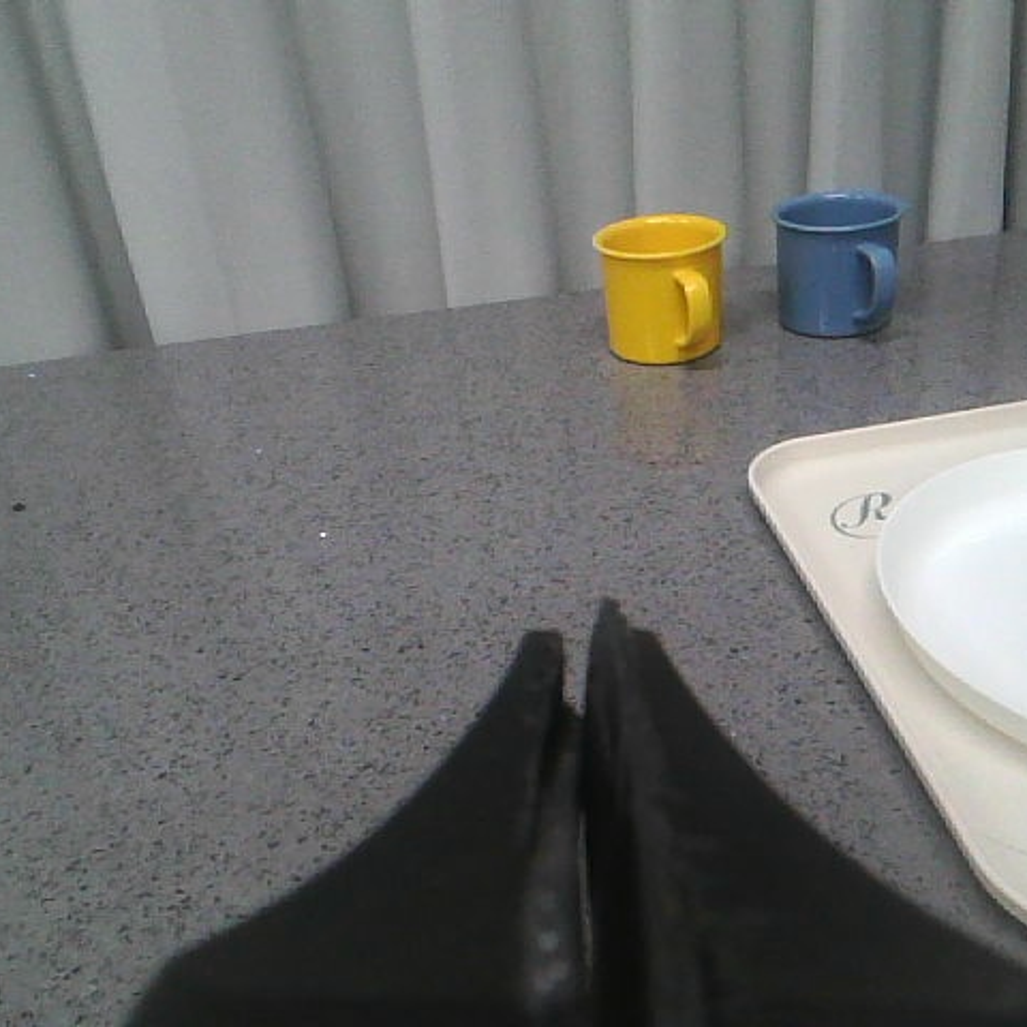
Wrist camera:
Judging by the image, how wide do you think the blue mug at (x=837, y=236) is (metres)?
0.072 metres
